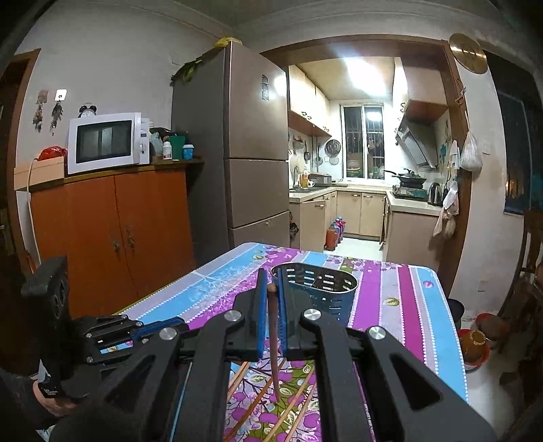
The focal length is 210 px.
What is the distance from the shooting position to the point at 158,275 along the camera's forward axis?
36.66 inches

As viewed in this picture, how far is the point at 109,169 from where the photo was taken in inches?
25.87

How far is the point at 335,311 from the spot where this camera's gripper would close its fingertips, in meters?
0.219

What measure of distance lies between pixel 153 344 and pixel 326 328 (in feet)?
0.212

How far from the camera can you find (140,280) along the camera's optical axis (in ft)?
2.737

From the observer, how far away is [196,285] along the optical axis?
1.845ft

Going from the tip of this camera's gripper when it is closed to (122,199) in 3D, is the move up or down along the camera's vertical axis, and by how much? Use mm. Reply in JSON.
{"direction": "up", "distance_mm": 148}

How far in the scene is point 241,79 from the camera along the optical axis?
35.37 inches

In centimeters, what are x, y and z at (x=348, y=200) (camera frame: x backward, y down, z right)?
(-299.7, -37.3, 115.2)

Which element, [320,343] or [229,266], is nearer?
[320,343]

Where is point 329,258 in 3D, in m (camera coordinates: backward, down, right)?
(-0.720, 0.119, 0.204)

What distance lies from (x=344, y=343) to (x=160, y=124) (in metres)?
1.521

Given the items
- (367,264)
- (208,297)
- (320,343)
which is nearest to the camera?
(320,343)

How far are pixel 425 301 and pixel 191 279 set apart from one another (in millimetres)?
677

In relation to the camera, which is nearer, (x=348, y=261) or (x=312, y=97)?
(x=348, y=261)

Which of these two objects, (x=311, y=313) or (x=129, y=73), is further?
(x=129, y=73)

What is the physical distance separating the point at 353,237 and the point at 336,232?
0.574m

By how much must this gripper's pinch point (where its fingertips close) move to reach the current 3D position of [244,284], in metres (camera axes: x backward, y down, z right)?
(-0.446, 0.131, -0.080)

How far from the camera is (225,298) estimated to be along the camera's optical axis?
0.505 meters

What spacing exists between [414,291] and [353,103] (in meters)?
3.526

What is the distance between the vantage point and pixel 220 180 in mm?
1012

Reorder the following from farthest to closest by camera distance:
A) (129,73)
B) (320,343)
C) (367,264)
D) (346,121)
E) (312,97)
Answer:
(346,121), (312,97), (129,73), (367,264), (320,343)

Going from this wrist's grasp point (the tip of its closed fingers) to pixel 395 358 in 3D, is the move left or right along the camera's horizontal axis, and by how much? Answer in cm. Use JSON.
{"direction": "right", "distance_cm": 4.2}

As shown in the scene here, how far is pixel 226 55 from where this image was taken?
0.821 metres

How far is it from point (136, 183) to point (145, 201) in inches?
3.80

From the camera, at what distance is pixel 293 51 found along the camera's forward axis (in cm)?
125.9

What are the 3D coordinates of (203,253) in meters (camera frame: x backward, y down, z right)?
(-1.223, 0.173, -0.421)
